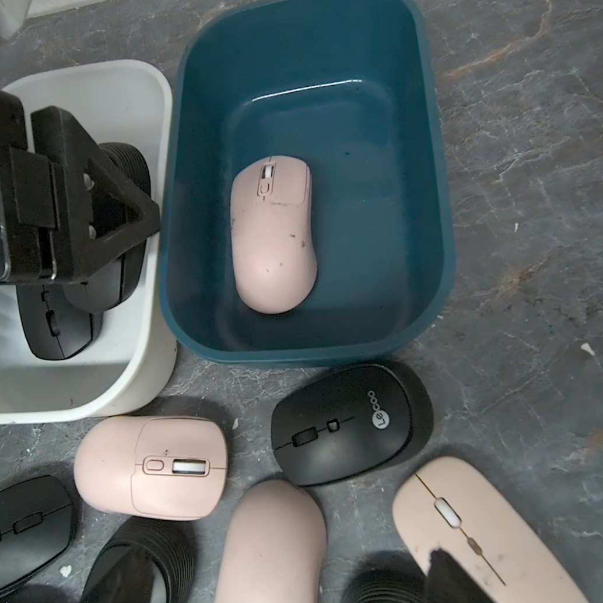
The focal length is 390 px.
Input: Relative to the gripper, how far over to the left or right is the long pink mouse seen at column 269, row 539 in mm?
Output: 14 mm left
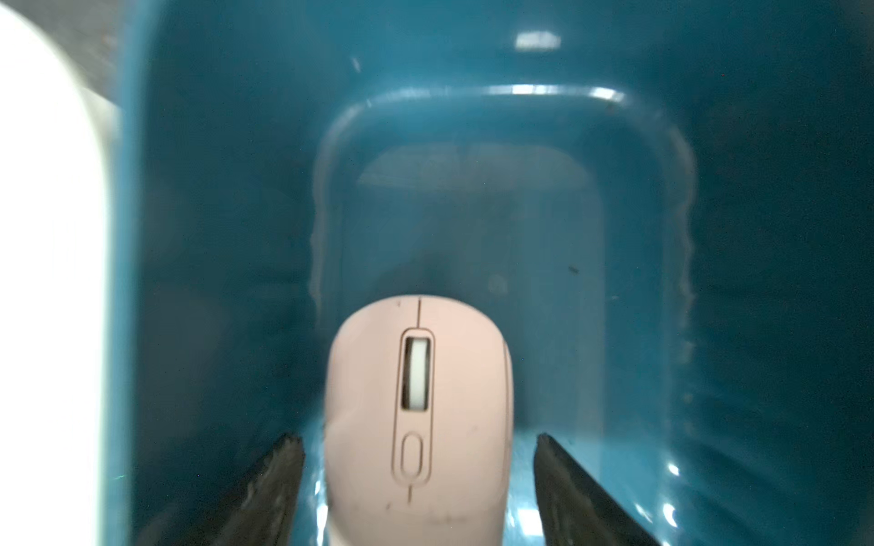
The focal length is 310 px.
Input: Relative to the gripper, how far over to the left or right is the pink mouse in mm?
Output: 1 mm left
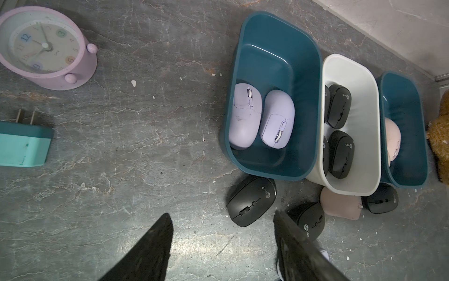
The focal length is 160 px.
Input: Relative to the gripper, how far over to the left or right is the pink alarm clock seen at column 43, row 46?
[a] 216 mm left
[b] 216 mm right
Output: a
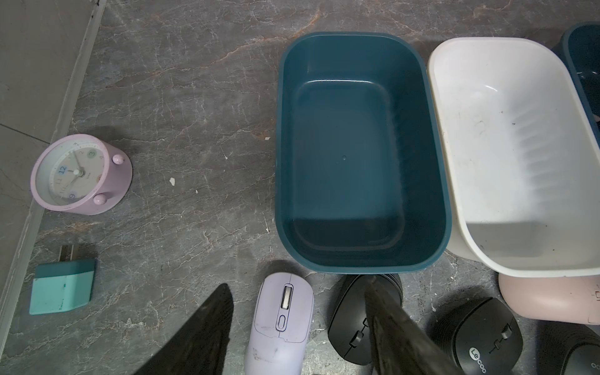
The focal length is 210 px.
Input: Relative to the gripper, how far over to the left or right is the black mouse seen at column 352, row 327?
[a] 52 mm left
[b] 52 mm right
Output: b
